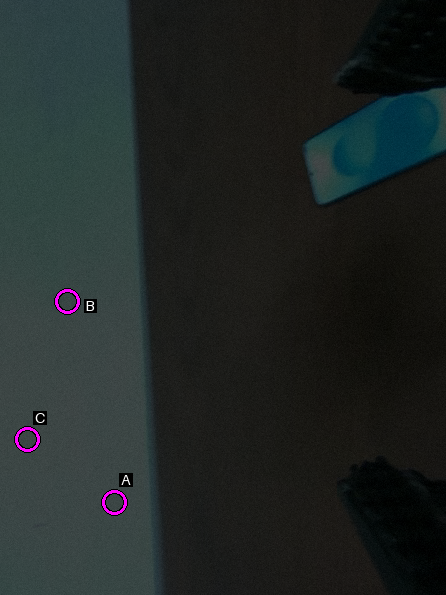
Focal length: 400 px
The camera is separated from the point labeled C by 49.4 cm.
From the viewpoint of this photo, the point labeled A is 56.5 cm away.
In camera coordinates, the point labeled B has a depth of 54.3 cm.
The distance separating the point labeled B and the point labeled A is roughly 28.3 cm.
